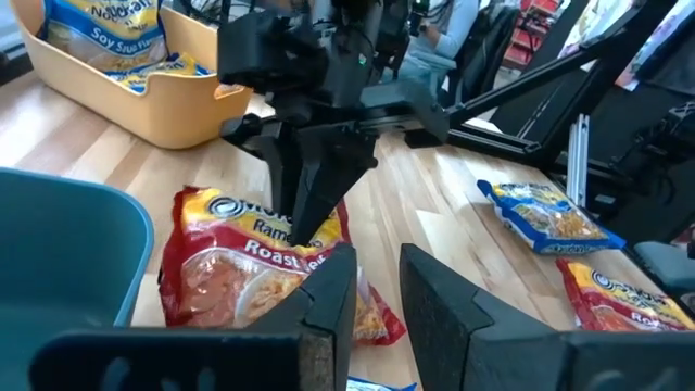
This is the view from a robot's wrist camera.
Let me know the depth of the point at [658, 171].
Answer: 69.5 centimeters
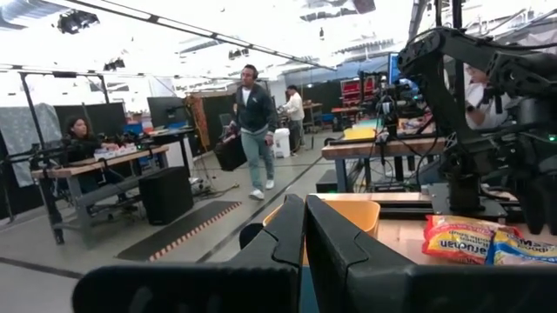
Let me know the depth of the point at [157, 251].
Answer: 265.1 centimeters
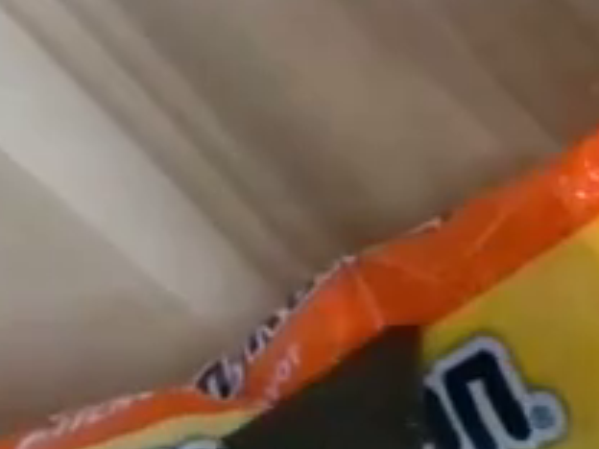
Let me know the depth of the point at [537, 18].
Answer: 10.6 centimeters
